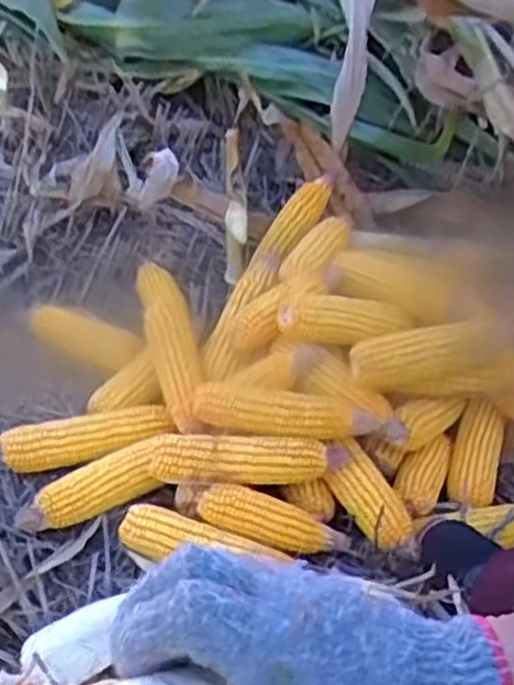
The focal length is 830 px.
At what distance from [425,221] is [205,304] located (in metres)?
0.36

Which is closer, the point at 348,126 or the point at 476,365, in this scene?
the point at 476,365

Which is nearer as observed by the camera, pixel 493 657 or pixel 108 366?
pixel 493 657

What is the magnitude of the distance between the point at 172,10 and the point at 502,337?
93.6 cm

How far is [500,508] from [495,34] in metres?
0.72

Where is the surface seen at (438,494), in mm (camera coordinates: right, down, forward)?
(215, 180, 971)

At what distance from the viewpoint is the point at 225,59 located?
152.5cm

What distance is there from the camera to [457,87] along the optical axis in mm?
1318

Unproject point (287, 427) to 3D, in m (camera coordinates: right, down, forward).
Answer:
(0.034, 0.097, 0.936)

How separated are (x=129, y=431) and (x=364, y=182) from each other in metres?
0.74

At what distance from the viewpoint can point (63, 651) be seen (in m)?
0.73

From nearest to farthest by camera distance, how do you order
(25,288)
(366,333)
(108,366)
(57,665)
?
1. (57,665)
2. (366,333)
3. (108,366)
4. (25,288)

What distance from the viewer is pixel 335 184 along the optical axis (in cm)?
129.0

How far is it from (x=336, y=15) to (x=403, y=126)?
0.887ft

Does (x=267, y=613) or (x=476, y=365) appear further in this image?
(x=476, y=365)

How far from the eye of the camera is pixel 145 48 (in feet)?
5.44

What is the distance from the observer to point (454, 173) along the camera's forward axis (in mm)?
1319

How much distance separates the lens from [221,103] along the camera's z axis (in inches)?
67.14

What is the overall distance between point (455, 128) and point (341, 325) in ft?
1.66

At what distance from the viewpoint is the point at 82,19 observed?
178.7 centimetres

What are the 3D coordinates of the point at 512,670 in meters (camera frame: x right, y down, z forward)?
(0.102, 0.131, 0.319)

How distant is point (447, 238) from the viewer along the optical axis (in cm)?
131.0

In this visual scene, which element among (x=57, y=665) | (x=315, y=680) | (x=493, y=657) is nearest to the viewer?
(x=315, y=680)
